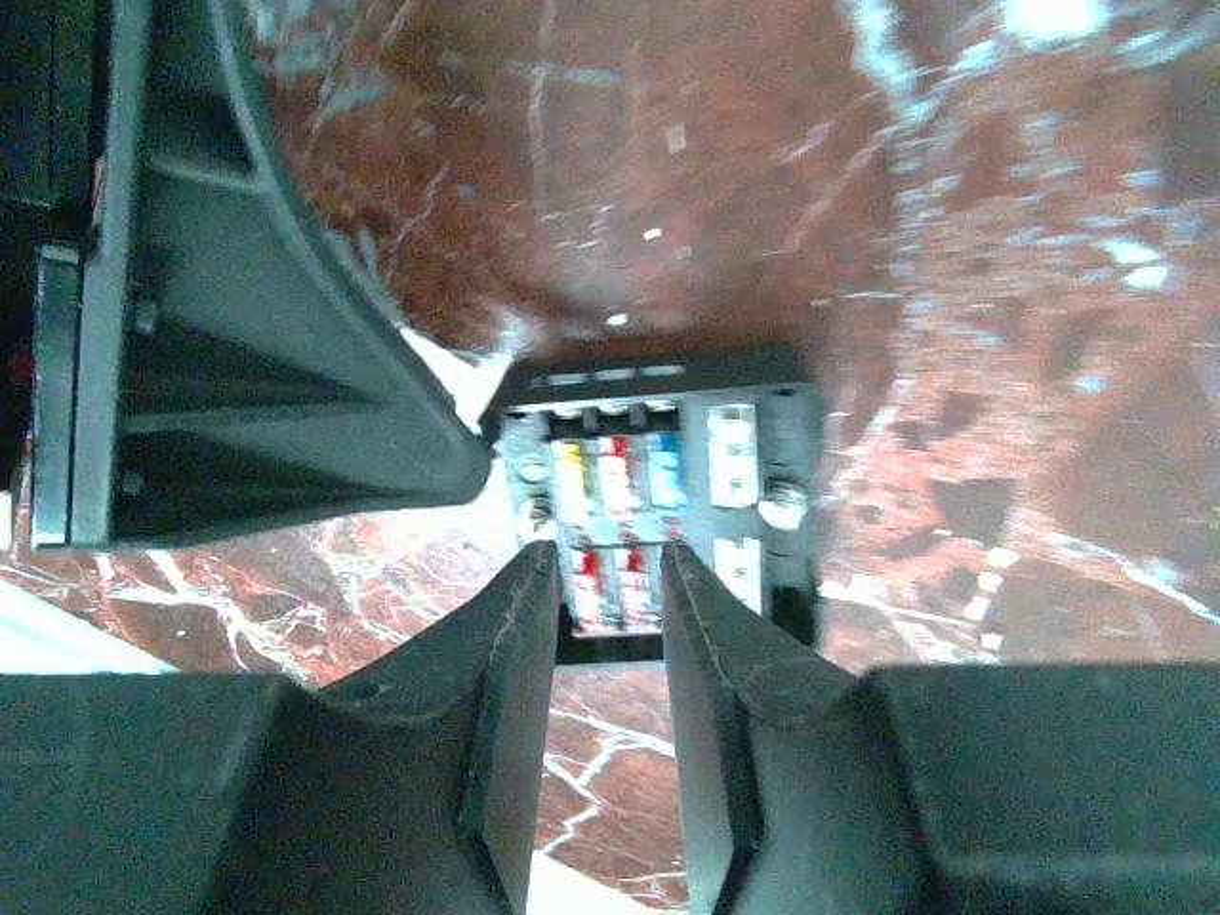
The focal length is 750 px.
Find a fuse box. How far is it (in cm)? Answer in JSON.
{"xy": [633, 456], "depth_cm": 19.3}
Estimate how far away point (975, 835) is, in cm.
2.9
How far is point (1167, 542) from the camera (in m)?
0.22
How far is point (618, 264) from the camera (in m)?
0.20
